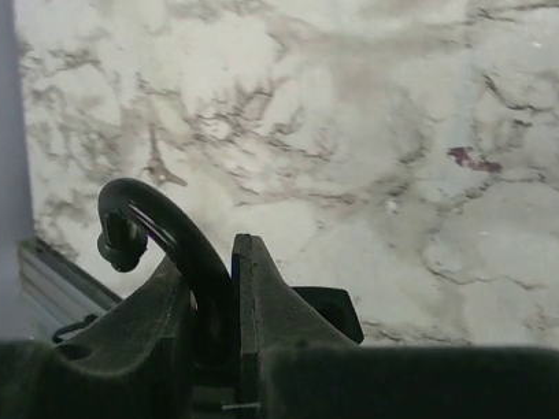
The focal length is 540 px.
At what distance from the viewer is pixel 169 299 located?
0.320 ft

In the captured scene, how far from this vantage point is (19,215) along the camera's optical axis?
26.86 inches

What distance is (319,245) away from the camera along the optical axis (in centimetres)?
32.5

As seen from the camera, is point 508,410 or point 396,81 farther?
point 396,81

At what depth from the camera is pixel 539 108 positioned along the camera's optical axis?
0.223 metres

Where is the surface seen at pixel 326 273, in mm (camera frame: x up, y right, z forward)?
(-38, 28, 327)

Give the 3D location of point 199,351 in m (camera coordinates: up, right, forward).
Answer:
(-0.029, -0.016, 0.110)

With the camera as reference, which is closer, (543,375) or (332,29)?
(543,375)

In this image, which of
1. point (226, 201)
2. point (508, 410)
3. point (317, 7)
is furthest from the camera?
point (226, 201)

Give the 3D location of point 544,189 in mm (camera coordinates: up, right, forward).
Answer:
(9, 110, 230)

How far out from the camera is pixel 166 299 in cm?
9.8

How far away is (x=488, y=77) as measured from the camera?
234mm

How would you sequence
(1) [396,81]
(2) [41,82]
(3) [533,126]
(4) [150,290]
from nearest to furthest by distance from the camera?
(4) [150,290], (3) [533,126], (1) [396,81], (2) [41,82]

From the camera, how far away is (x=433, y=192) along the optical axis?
0.872 ft

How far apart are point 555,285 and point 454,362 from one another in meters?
0.230

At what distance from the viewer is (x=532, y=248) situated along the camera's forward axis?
0.240 metres

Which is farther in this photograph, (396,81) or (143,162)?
(143,162)

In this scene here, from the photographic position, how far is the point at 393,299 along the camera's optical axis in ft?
0.973

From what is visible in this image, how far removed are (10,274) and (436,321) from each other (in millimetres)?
604

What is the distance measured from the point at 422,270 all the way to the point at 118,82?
0.296 metres

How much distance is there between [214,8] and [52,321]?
48.8cm

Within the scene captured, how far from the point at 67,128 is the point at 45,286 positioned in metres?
0.237

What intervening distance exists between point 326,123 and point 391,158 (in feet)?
0.145
